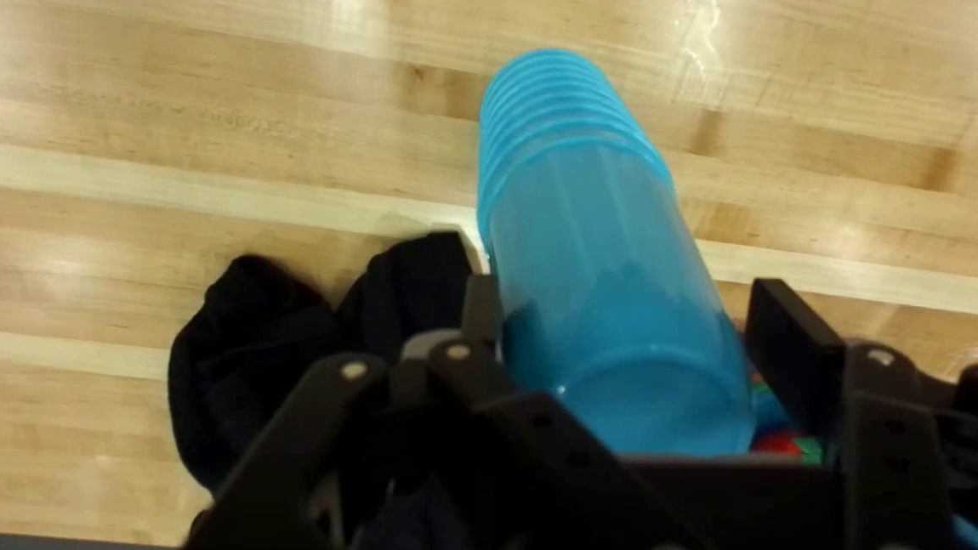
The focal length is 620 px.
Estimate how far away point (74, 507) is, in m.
0.476
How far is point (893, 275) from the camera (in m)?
0.393
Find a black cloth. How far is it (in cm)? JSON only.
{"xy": [264, 328], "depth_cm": 34.7}
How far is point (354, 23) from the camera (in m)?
0.314
